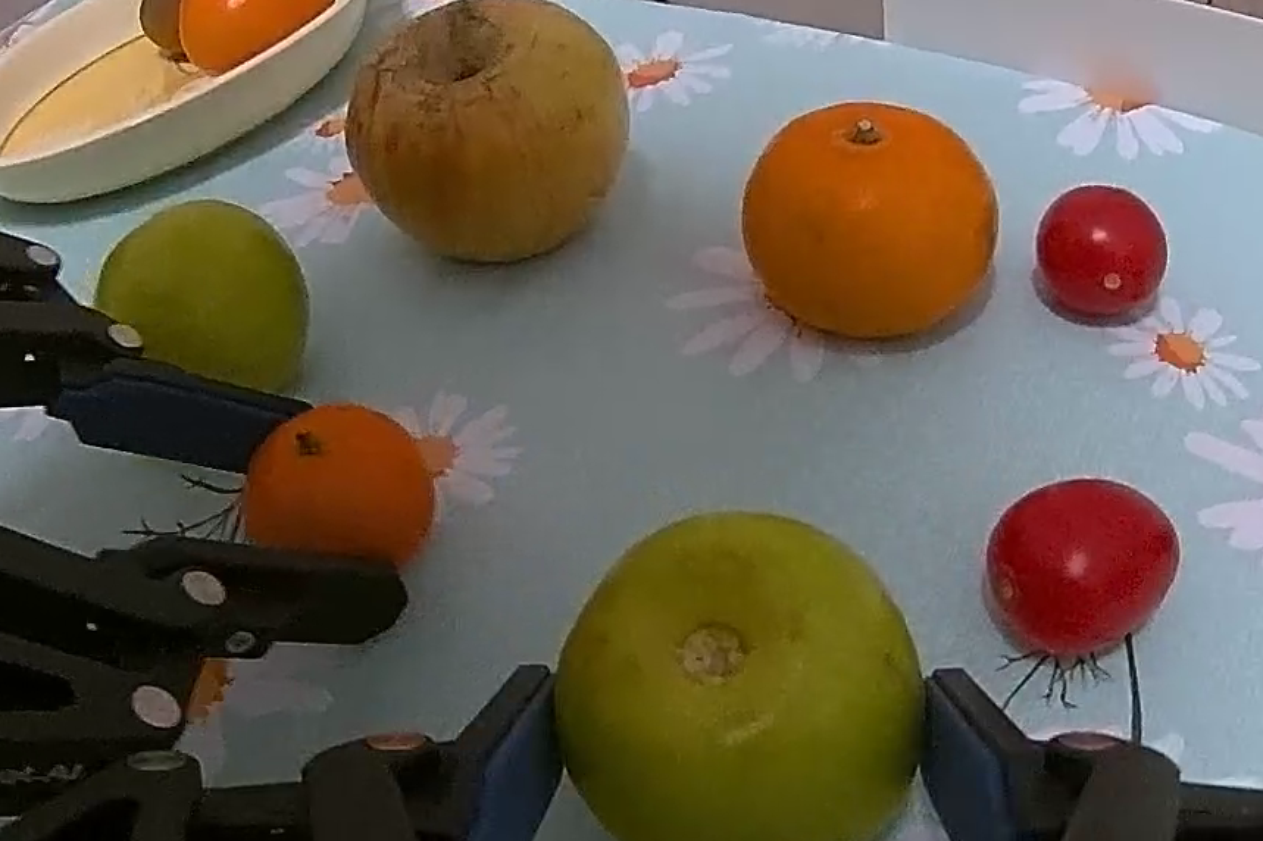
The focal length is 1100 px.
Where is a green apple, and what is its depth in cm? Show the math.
Location: (737, 684)
Edges: (555, 697), (922, 697)
Size in the image = 922 - 555 = 367 px
Physical size ~ 4.4 cm
Depth = focal length * physical size / size in the image = 1100 * 4.4 / 367 = 13.2 cm
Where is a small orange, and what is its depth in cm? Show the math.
Location: (868, 213)
Edges: (741, 221), (997, 221)
Size in the image = 997 - 741 = 256 px
Physical size ~ 5.7 cm
Depth = focal length * physical size / size in the image = 1100 * 5.7 / 256 = 24.5 cm
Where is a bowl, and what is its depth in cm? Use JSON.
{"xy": [174, 113], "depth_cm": 31.7}
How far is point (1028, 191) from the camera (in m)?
0.287
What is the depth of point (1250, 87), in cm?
28.8
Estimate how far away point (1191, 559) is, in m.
0.199
